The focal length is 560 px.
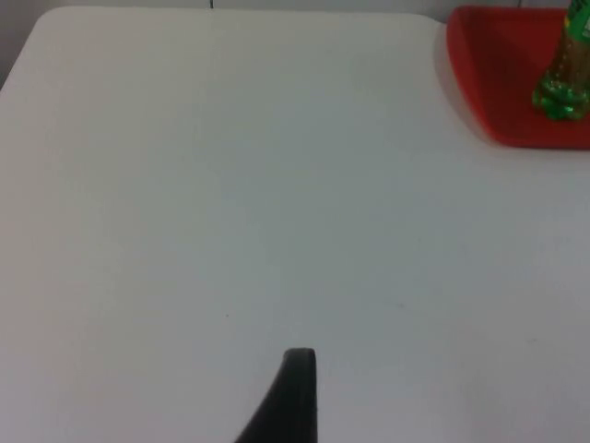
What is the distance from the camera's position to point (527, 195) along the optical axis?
21.51 inches

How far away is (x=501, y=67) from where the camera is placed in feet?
2.219

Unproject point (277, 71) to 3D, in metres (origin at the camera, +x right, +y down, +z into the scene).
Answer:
(-0.024, -0.188, 0.665)

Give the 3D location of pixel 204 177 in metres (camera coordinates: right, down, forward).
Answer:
(-0.092, -0.053, 0.549)

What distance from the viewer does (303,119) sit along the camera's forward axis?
2.003 ft

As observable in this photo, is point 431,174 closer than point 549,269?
No

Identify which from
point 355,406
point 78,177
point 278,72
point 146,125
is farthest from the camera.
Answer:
point 278,72

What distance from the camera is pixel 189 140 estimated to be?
58.3 centimetres

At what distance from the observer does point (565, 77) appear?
0.588 metres

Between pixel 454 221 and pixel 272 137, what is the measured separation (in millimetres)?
204

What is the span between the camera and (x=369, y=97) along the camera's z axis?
63.9 cm

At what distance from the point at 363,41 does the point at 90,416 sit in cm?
53.4

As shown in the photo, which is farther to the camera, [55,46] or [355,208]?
[55,46]

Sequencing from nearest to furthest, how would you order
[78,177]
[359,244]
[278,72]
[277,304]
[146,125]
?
[277,304] < [359,244] < [78,177] < [146,125] < [278,72]

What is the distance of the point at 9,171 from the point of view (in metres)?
0.546

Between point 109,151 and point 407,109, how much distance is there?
1.050 feet

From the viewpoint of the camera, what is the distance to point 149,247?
1.613ft

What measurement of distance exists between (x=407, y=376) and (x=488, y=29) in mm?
498

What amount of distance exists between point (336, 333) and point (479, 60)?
0.414 metres

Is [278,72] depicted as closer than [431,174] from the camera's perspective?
No

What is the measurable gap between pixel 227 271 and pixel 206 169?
128 mm

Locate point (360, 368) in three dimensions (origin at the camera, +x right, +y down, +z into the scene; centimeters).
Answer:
(4.7, 10.3, 42.5)

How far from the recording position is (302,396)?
3.63 inches
